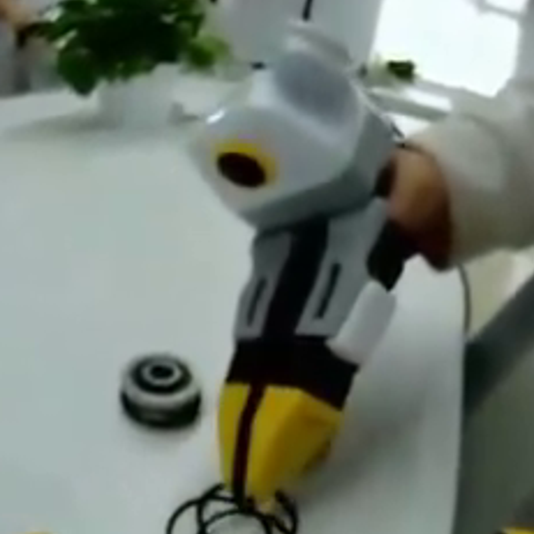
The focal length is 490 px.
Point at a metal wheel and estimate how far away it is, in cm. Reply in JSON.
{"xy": [160, 391], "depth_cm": 24.1}
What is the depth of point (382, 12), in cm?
429.5
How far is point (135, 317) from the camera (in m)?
0.323
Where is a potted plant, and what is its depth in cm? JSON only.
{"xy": [130, 33], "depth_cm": 70.9}
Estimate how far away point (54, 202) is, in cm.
48.3
